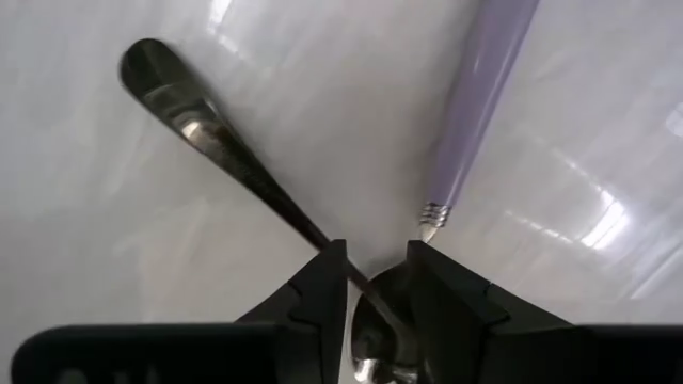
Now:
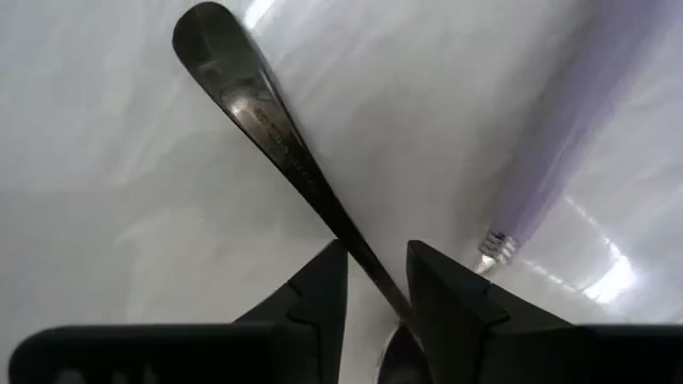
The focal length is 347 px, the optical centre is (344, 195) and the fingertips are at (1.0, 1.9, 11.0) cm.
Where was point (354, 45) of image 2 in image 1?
[288, 55]
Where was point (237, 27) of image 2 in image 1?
[177, 59]
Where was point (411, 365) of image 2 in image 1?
[374, 327]
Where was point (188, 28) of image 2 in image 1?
[132, 63]
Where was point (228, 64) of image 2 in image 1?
[176, 91]
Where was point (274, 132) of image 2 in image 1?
[226, 147]
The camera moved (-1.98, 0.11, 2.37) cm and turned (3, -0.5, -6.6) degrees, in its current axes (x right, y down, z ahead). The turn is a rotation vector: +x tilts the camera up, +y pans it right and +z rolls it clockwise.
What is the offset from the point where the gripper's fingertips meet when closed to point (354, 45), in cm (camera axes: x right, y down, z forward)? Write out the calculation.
In image 1: (288, 55)
Lens distortion: small
With the camera's turn undone = (288, 55) rotated by (-3, 0.5, 6.6) degrees = (307, 71)
Parallax in x = 307 - 354 = -47 px
Pixels from centre = 307 - 344 = -37 px
Depth = (focal length × move right - pixels from centre × move ahead) / parallax = (347 × (-1.98) - (-37) × 2.37) / (-47) = (-687.06 - (-87.69)) / (-47) = -599.37 / (-47) = 12.8 cm
Right of the camera = (x - centre x) × depth / focal length = (354 - 344) × 12.8 / 347 = 0.4 cm
Down from the camera = (y - centre y) × depth / focal length = (45 - 195) × 12.8 / 347 = -5.5 cm
Offset = (right, down, depth) - fingertips = (0.4, -5.5, 12.8) - (1.0, 1.9, 11.0) = (-0.6, -7.4, 1.8) cm
Between the fingers? no
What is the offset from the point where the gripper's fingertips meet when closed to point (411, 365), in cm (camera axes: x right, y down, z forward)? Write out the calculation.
In image 1: (374, 327)
Lens distortion: small
With the camera's turn undone = (374, 327) rotated by (-3, 0.5, 6.6) degrees = (361, 351)
Parallax in x = 361 - 411 = -50 px
Pixels from centre = 361 - 344 = 17 px
Depth = (focal length × move right - pixels from centre × move ahead) / parallax = (347 × (-1.98) - 17 × 2.37) / (-50) = (-687.06 - 40.29) / (-50) = -727.35 / (-50) = 14.5 cm
Right of the camera = (x - centre x) × depth / focal length = (411 - 344) × 14.5 / 347 = 2.8 cm
Down from the camera = (y - centre y) × depth / focal length = (365 - 195) × 14.5 / 347 = 7.1 cm
Offset = (right, down, depth) - fingertips = (2.8, 7.1, 14.5) - (1.0, 1.9, 11.0) = (1.8, 5.2, 3.5) cm
Between the fingers? no
